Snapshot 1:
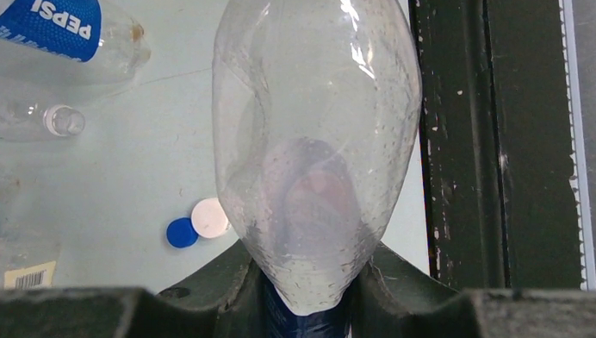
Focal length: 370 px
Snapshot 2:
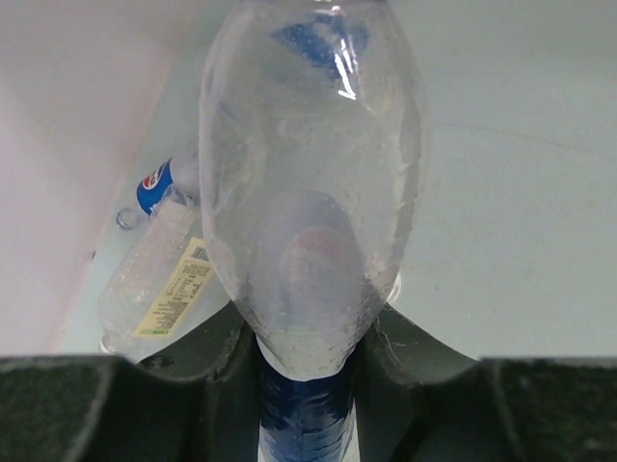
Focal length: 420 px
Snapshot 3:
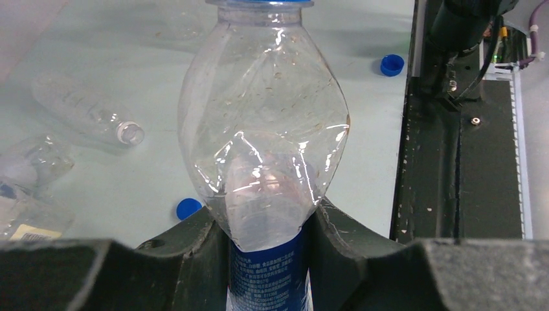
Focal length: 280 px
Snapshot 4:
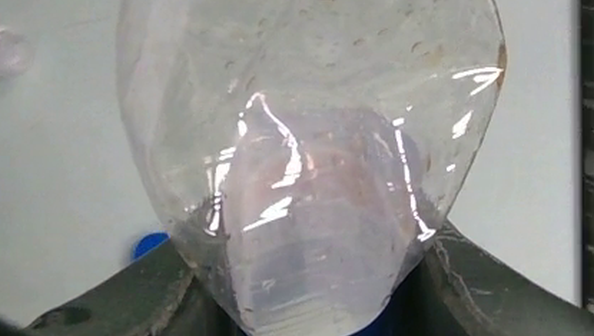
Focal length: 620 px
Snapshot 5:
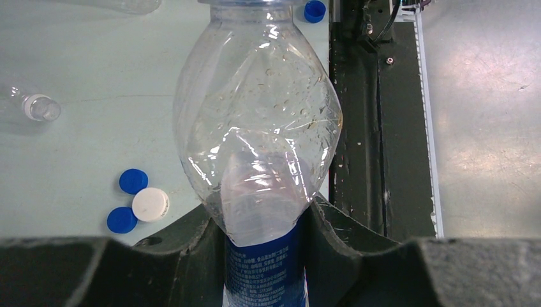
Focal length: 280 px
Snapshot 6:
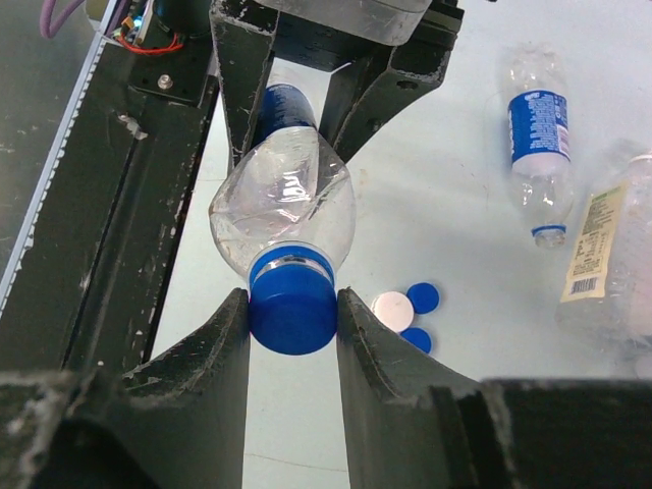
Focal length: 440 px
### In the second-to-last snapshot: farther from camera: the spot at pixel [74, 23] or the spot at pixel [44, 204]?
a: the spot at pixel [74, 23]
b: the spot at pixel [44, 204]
a

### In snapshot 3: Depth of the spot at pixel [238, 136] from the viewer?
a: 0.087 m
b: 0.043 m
a

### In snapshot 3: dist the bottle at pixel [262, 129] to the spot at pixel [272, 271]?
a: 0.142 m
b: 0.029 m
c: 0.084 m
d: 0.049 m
d

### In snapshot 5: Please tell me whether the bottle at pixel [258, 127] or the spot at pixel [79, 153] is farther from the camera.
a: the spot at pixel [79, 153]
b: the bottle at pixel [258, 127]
a

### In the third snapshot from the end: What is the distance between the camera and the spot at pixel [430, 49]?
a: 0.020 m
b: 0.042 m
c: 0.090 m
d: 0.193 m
c

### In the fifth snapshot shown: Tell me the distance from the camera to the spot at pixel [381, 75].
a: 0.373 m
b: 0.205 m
a

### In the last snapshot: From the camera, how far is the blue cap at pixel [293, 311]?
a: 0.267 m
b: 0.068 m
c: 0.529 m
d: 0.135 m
d

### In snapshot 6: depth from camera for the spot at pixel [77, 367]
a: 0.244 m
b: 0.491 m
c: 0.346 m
c

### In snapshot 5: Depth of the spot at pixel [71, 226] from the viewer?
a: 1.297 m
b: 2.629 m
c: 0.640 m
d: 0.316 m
d

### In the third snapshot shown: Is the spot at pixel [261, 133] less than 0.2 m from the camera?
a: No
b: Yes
b

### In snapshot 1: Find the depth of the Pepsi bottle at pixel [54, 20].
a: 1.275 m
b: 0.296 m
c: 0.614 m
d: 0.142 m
b

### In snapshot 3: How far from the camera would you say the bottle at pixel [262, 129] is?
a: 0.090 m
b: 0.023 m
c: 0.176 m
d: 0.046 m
a

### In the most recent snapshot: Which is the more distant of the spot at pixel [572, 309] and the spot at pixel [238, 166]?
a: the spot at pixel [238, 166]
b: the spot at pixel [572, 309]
b

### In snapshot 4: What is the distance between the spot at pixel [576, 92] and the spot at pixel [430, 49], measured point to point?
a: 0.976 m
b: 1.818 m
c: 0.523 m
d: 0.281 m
d

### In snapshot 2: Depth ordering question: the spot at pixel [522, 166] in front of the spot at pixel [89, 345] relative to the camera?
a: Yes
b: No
a

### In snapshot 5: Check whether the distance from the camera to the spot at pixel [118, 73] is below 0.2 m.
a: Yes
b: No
b

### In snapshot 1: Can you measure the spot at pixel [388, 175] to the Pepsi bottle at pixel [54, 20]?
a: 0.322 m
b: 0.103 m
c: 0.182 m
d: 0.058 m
a

